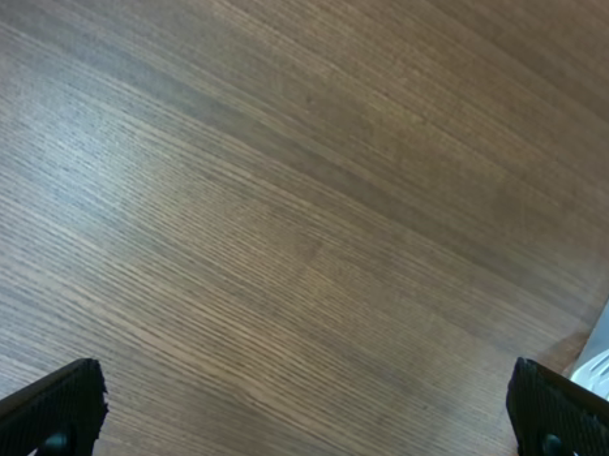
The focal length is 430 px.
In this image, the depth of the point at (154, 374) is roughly 22.8 cm.
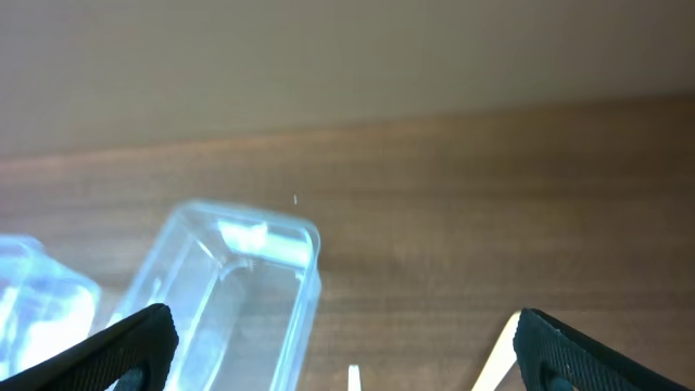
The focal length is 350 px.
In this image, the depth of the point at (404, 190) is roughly 40.3 cm.
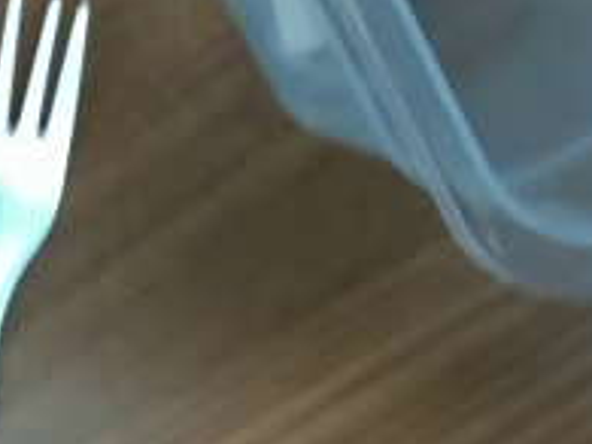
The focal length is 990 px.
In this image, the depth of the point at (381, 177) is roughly 23.8 cm.
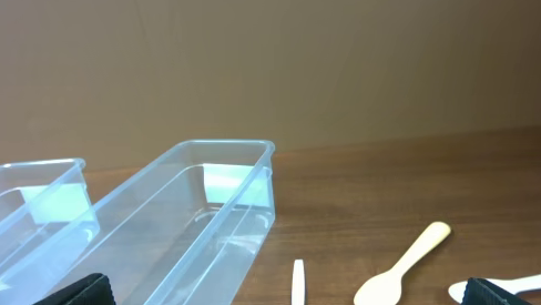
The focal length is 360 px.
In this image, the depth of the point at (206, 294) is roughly 28.8 cm.
